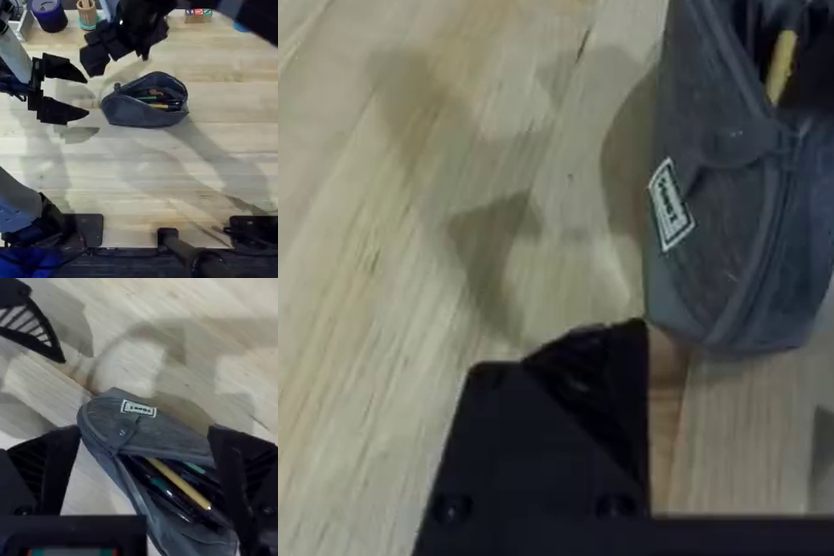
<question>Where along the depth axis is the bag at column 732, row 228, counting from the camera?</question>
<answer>24.5 cm</answer>
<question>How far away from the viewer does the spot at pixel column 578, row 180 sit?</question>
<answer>33.1 cm</answer>
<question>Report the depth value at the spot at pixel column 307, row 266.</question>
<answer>30.0 cm</answer>
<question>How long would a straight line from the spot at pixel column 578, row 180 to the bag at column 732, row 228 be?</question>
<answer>10.6 cm</answer>
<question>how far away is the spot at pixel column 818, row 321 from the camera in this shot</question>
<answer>30.0 cm</answer>
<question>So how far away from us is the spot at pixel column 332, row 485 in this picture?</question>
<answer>25.7 cm</answer>
